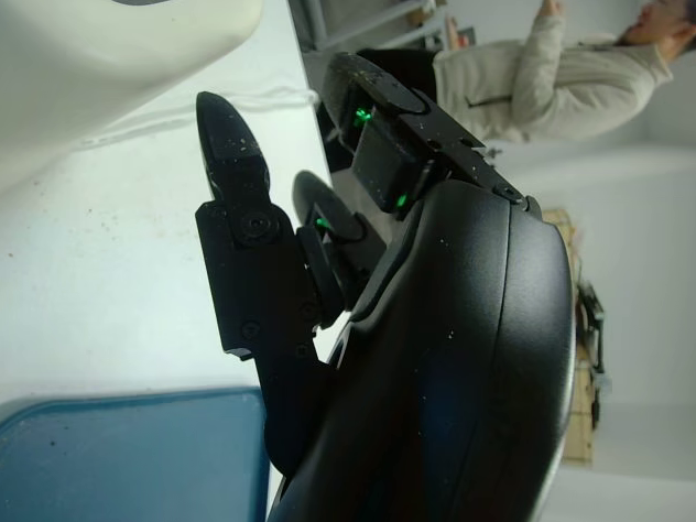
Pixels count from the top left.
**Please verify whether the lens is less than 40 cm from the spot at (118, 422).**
Yes.

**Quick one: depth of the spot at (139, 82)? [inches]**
Approximately 3.5 in.

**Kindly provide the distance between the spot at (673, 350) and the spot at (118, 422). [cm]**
roughly 406.7 cm

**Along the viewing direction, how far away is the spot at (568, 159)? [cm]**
Maybe 308.3 cm.

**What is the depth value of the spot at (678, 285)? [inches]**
The depth is 111.3 in.

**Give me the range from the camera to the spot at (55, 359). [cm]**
Maybe 19.7 cm.

